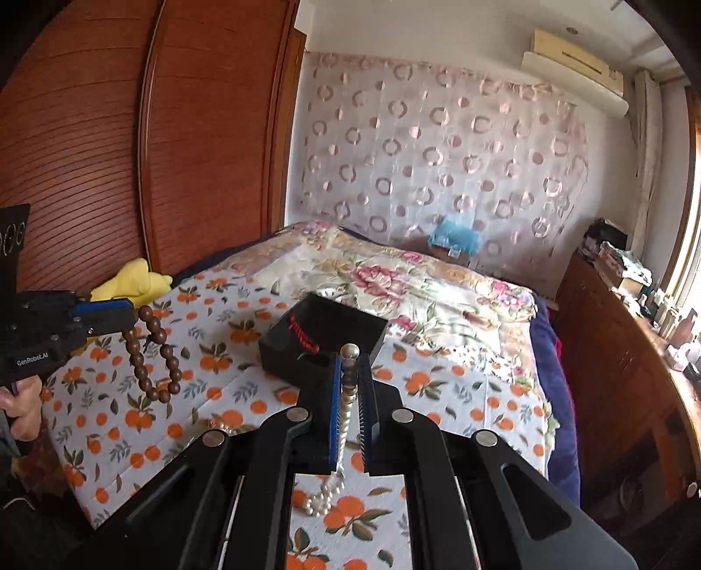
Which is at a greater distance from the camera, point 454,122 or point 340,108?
point 340,108
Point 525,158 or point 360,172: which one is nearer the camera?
point 525,158
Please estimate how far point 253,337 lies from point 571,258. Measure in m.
2.25
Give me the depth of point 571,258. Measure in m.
1.57
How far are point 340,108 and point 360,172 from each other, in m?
0.58
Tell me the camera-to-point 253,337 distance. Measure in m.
0.39
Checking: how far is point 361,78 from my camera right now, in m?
1.62
